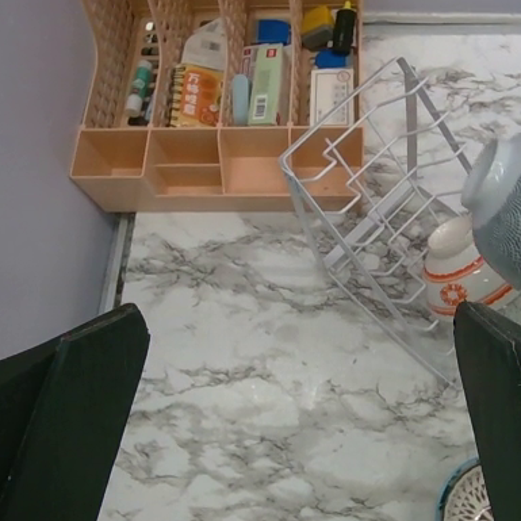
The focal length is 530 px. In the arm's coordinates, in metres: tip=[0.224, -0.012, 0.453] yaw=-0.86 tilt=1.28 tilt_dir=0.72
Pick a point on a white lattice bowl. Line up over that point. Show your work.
White lattice bowl: at (463, 517)
Going straight down, the gripper lands at: (336, 431)
Error right in the picture ≈ 0.116 m
Error up in the picture ≈ -0.080 m
Picture right, in the arm's axes = (cos(yaw), sin(yaw)) = (cos(-0.86), sin(-0.86)) = (0.652, -0.758)
Picture up, in the arm's axes = (-sin(yaw), cos(yaw)) = (0.758, 0.652)
Move = error right × picture right + error up × picture up = 0.116 × (0.652, -0.758) + (-0.080) × (0.758, 0.652) = (0.015, -0.140) m
New position = tip + move = (0.224, -0.012) + (0.015, -0.140) = (0.239, -0.152) m
Distance to move = √(0.015² + (-0.140)²) = 0.141 m
Lined up to begin with (within 0.02 m)? 0.141 ≥ 0.02, so no
